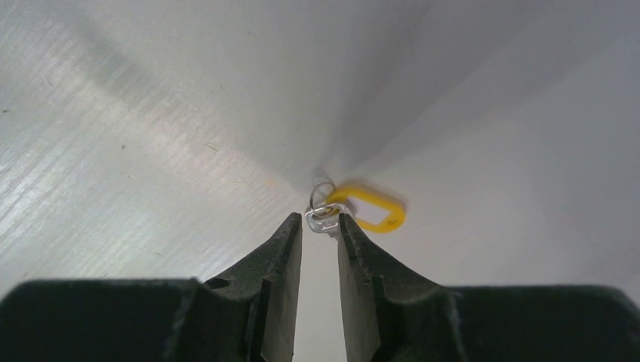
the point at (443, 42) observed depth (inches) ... 5.2
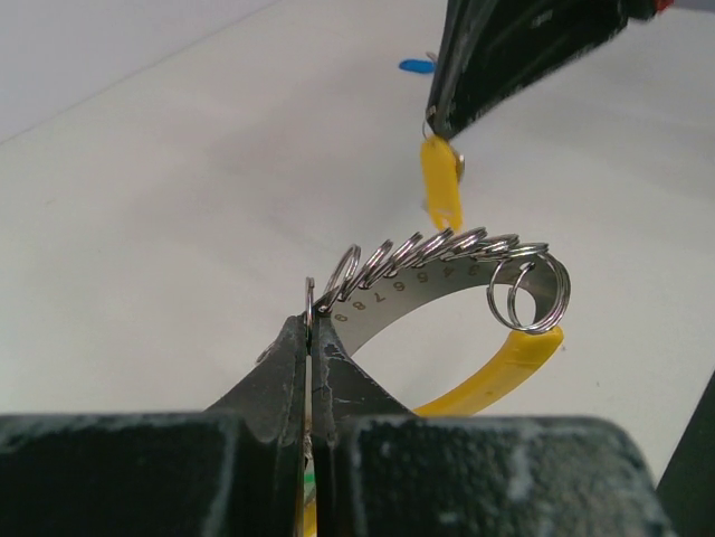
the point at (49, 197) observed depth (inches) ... 18.1
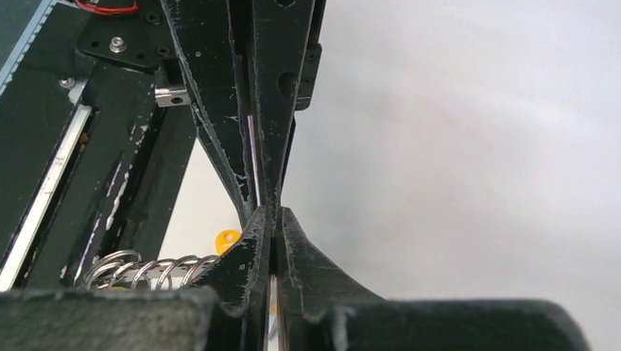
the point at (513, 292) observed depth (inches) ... 14.0
